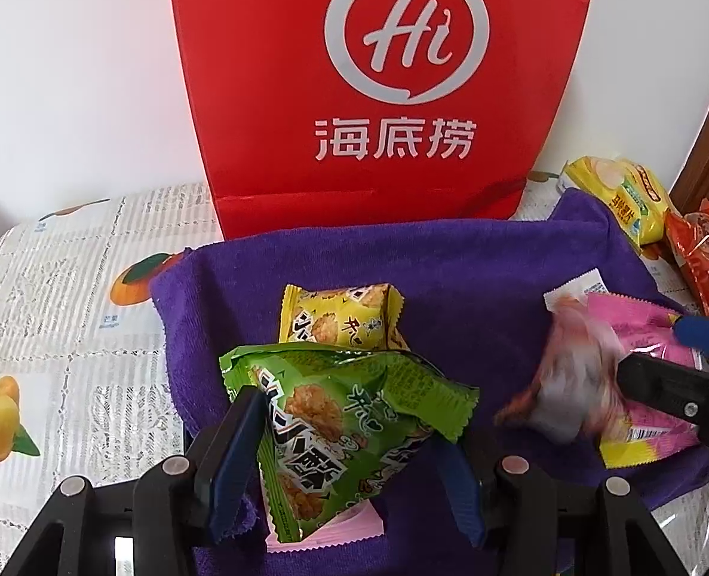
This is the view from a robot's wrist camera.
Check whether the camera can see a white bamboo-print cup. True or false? False
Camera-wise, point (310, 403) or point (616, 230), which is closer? That's point (310, 403).
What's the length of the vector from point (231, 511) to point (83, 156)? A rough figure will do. Estimated: 0.34 meters.
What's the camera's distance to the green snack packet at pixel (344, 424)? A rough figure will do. I'd estimate 0.10 meters.
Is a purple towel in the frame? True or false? True
